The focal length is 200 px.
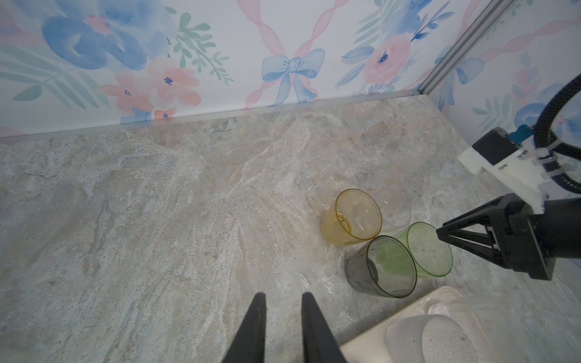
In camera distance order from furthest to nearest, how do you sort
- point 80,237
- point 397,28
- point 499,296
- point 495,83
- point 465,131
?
point 465,131
point 495,83
point 397,28
point 499,296
point 80,237

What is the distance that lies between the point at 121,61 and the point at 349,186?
1.402 ft

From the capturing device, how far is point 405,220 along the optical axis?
407mm

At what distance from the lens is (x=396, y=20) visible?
17.45 inches

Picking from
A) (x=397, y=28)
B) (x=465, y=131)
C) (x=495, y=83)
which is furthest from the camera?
(x=465, y=131)

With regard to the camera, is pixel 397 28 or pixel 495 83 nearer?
pixel 397 28

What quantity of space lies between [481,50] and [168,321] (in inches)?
35.03

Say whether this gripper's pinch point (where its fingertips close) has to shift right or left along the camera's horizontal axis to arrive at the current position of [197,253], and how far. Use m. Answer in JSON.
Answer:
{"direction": "left", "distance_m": 0.127}

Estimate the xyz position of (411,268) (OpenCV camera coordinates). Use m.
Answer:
(0.171, 0.105, 0.278)

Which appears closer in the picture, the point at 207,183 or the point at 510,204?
the point at 510,204

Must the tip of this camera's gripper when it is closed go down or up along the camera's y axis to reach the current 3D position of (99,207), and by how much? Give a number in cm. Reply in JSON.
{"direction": "up", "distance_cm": 2.2}

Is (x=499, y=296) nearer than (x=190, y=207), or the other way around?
(x=190, y=207)

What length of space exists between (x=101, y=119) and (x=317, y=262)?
437 millimetres

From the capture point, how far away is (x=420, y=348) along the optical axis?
23.0cm

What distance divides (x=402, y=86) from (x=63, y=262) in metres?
0.85

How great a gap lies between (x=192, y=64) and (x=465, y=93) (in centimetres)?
73.5

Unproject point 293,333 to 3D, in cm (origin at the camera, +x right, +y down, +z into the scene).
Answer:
(1.0, 18.8, 27.7)

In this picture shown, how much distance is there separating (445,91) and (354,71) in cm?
36.0

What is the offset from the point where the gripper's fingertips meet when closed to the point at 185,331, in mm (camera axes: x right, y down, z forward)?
(-124, 118, 158)

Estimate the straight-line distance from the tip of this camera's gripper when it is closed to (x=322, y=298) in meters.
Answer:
0.24

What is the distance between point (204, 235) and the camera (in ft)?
1.01

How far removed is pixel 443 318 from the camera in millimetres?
249

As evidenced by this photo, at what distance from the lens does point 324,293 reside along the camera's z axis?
1.018 ft

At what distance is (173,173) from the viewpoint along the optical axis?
1.120ft

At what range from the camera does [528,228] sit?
20.7 centimetres

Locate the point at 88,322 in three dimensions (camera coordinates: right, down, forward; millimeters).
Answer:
(-230, 149, 236)

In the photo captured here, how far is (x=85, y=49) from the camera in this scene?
0.913ft
